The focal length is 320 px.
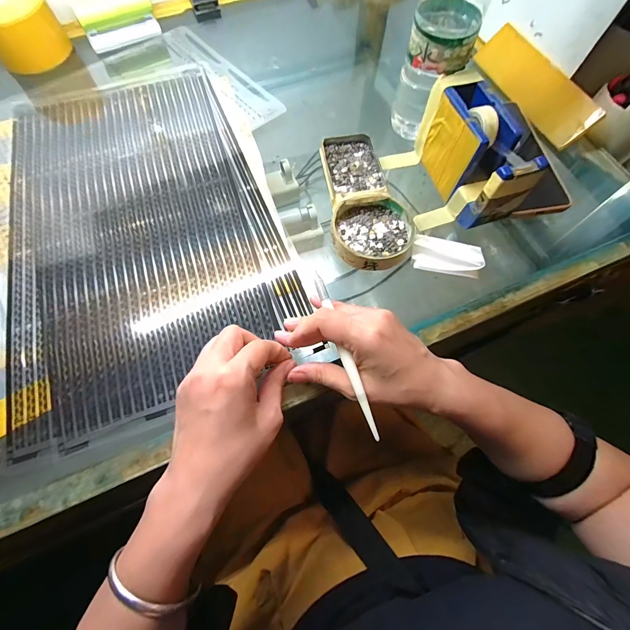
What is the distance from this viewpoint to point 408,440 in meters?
0.48

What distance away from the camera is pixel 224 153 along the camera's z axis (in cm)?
37.6

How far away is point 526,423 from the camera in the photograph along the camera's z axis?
0.890 feet

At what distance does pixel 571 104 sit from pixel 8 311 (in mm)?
654

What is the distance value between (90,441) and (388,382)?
0.812 feet

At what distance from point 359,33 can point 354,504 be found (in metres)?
0.88

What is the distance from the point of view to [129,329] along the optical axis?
0.30 m

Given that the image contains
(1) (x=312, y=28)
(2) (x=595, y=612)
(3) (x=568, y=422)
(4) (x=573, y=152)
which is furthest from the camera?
(1) (x=312, y=28)

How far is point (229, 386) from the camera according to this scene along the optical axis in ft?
0.69

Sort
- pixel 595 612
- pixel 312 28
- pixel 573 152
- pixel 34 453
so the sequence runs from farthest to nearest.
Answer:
pixel 312 28, pixel 573 152, pixel 34 453, pixel 595 612

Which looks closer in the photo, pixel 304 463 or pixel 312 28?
pixel 304 463

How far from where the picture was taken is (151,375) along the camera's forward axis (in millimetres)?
284

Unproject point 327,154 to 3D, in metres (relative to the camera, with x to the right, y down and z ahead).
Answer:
(0.015, -0.187, 0.373)

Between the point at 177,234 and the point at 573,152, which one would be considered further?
the point at 573,152

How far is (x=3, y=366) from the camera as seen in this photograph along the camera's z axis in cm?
28.6

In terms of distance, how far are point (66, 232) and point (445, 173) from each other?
404 millimetres

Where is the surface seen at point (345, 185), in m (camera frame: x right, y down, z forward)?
(0.034, -0.146, 0.361)

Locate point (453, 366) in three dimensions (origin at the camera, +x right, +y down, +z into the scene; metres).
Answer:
(0.116, 0.043, 0.272)

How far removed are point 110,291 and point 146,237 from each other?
6.7 cm

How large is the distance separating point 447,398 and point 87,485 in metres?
0.29

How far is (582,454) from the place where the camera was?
11.04 inches

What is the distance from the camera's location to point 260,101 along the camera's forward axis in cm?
40.7

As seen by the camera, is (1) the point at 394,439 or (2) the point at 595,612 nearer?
(2) the point at 595,612
